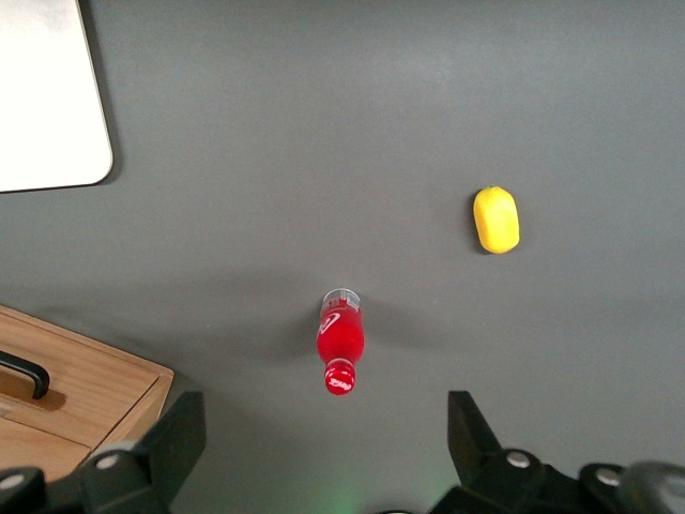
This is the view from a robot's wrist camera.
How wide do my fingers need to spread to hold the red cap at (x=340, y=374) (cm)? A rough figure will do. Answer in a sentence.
The red cap at (x=340, y=374) measures 3 centimeters across.

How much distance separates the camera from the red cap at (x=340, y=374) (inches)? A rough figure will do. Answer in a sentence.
The estimated depth of the red cap at (x=340, y=374) from the camera is 15 inches.

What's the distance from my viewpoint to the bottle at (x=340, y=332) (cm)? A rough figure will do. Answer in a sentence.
From where the picture was taken, the bottle at (x=340, y=332) is about 43 centimeters away.

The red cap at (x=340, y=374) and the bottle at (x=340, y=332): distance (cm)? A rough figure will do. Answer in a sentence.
The segment joining the red cap at (x=340, y=374) and the bottle at (x=340, y=332) has a length of 6 centimeters.

